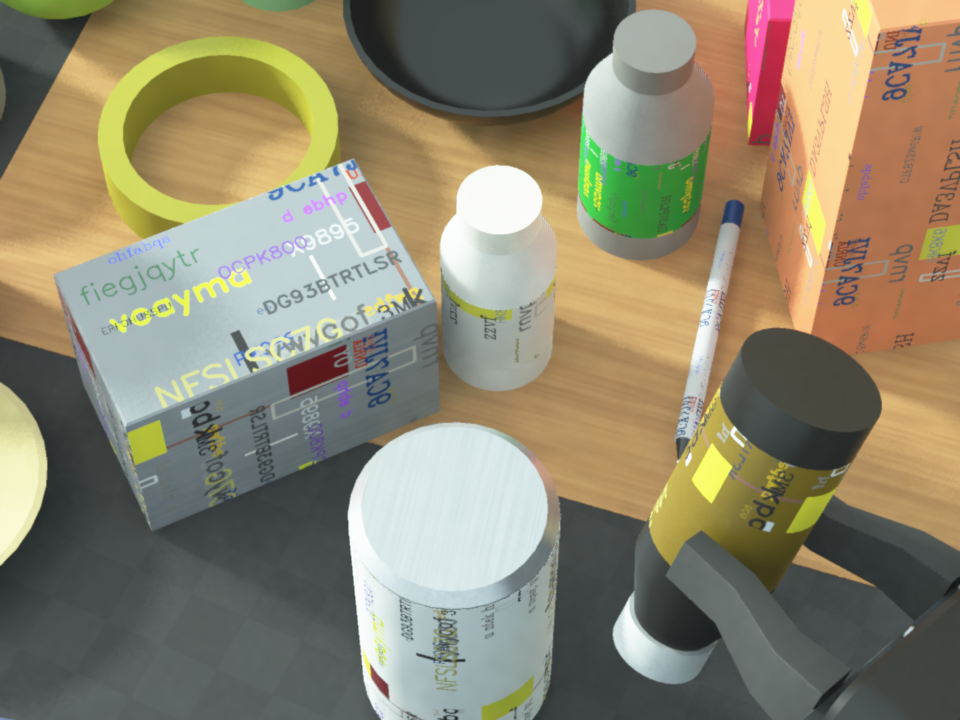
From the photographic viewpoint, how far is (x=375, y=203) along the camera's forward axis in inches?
32.57

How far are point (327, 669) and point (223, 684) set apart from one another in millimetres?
37

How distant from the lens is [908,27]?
719 mm

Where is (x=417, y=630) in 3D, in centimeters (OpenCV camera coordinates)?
(-1.9, 8.4, 71.2)

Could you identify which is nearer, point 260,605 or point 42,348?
point 260,605

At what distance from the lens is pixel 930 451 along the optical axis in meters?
0.860

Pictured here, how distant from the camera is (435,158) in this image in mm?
934

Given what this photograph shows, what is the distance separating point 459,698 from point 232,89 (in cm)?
31.6

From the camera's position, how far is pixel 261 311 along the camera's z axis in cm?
80.2

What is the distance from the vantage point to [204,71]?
940mm

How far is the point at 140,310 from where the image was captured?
2.632 ft

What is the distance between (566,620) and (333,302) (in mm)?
142

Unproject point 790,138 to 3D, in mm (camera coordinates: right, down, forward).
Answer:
(116, -83, 852)

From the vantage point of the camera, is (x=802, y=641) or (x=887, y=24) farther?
(x=887, y=24)

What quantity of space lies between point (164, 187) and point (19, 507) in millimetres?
160

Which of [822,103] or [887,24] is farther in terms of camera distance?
[822,103]

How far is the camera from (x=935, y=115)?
0.760 metres

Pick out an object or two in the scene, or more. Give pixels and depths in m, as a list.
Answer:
- can (455, 575): 0.696 m
